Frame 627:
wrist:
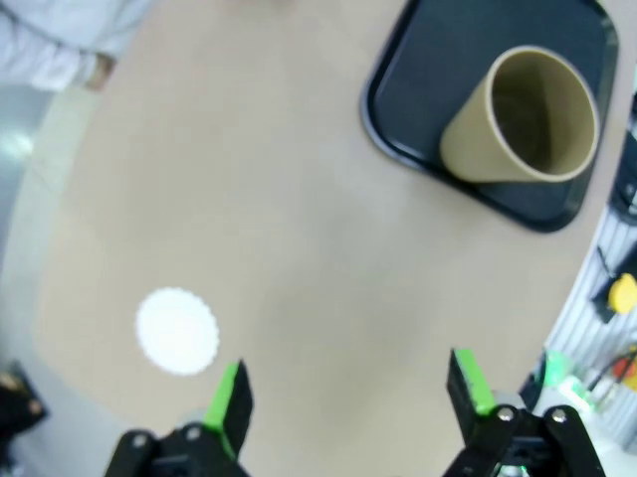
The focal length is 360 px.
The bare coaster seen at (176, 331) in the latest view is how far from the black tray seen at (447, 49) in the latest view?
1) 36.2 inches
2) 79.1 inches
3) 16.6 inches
3)
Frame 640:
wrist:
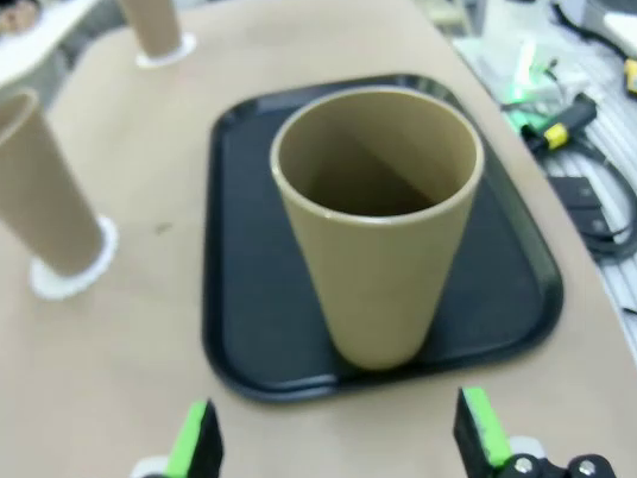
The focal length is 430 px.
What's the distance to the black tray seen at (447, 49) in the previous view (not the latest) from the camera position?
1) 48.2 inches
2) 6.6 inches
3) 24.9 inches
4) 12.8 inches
4)
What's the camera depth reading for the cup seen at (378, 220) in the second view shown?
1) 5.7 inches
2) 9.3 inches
1)
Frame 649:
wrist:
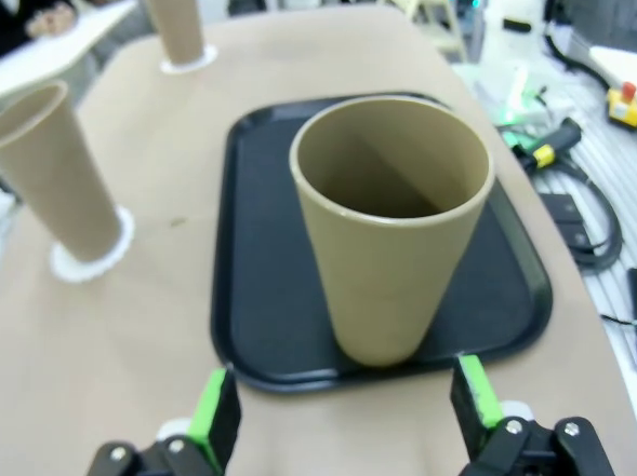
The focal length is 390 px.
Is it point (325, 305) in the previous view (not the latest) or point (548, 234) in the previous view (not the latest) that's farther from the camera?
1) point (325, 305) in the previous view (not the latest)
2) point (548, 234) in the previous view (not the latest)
2)
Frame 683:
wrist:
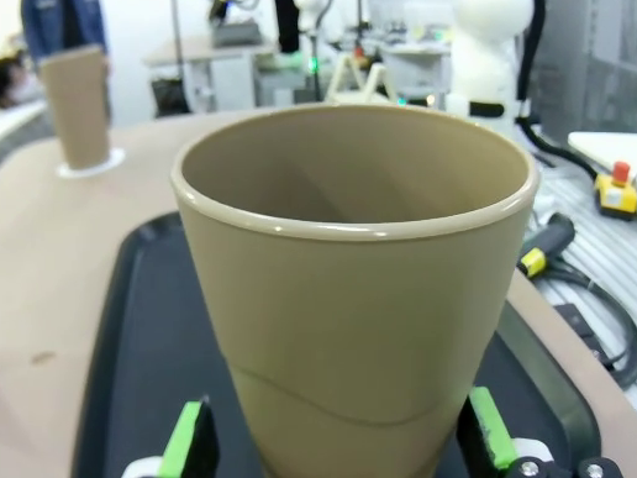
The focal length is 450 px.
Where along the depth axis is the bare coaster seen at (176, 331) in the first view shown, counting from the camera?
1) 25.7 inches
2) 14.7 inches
2)
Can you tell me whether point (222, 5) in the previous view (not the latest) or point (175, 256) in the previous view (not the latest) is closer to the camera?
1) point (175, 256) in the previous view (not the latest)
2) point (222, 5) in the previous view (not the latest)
1)
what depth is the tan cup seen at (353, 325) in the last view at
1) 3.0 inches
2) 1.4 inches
1)
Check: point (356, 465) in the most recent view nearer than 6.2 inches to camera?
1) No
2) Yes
2)
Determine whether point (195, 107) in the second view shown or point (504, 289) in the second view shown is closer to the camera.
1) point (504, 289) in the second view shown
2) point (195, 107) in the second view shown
1)
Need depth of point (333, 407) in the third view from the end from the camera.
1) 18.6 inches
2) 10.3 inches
2)
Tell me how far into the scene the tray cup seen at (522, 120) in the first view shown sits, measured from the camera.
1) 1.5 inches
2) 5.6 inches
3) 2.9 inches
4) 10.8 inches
4)
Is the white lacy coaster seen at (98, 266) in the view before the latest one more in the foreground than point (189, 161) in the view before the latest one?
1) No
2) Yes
2)
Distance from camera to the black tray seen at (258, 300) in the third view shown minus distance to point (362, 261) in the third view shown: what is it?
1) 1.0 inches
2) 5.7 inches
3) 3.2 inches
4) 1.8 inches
2)
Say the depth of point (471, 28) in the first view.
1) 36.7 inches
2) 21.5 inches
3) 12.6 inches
3)
